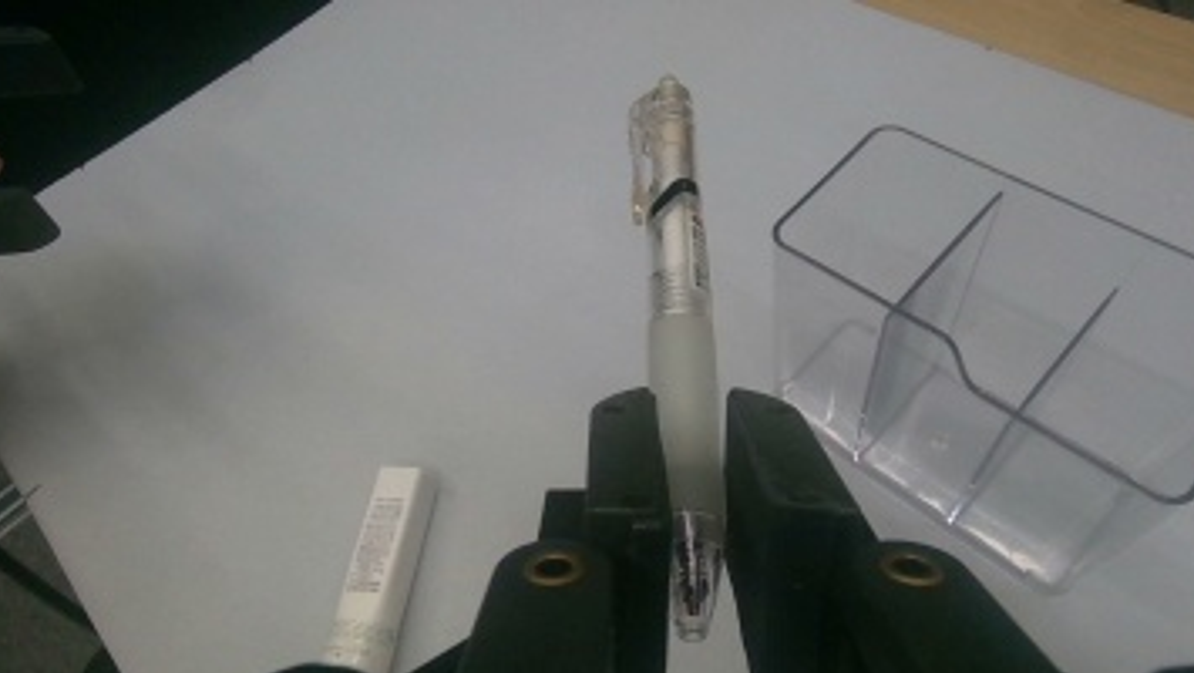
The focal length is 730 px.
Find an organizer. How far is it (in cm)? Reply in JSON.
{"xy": [929, 378], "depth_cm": 20.8}
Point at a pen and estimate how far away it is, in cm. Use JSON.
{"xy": [694, 408], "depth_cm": 10.2}
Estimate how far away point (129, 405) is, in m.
0.363
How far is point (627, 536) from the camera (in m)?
0.075
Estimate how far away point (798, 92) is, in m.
0.397
